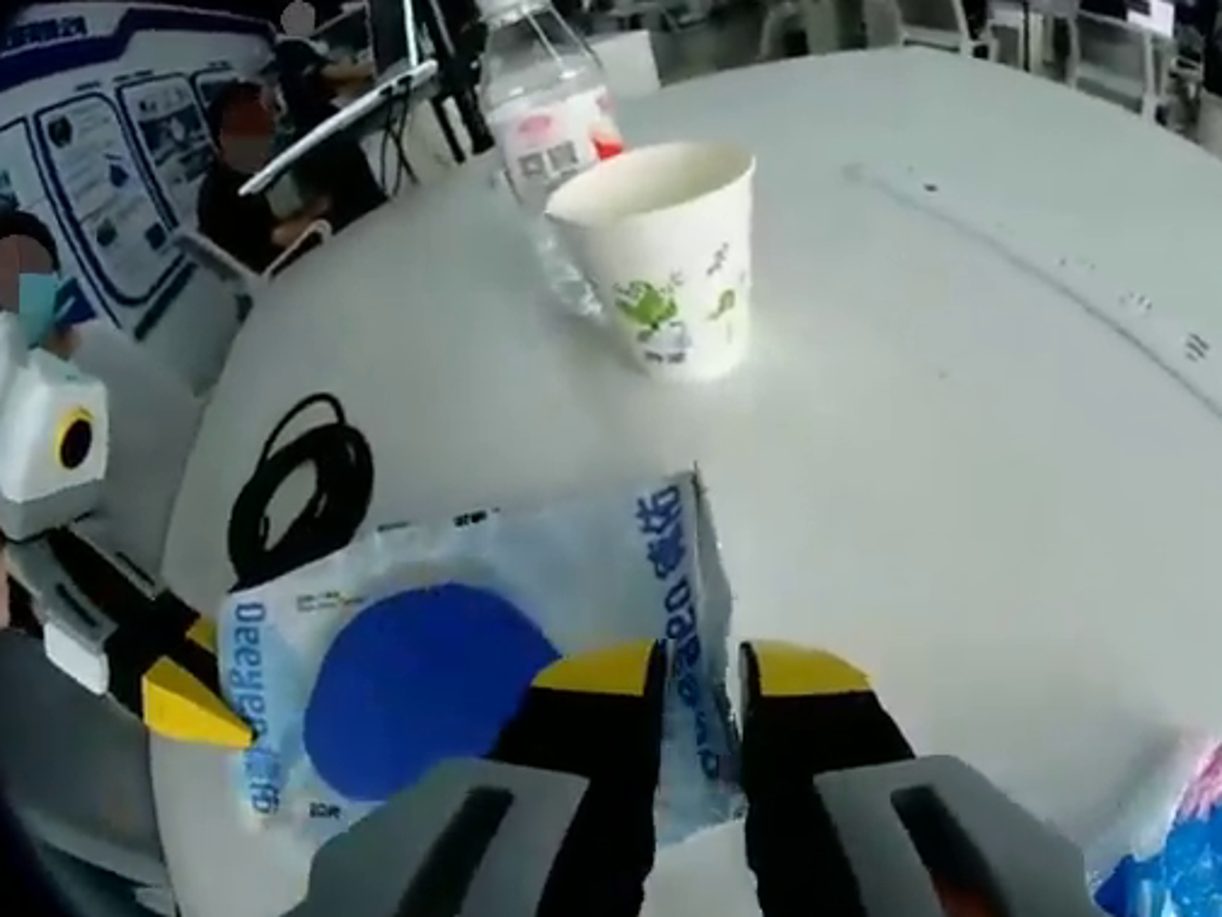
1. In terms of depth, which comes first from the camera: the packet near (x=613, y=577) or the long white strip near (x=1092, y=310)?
the packet
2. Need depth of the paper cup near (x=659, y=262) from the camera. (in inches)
6.3 inches
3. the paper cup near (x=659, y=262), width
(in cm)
6.3 centimetres
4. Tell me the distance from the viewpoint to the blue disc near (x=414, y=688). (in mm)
125 millimetres
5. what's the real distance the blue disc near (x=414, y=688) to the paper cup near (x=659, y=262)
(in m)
0.157 metres
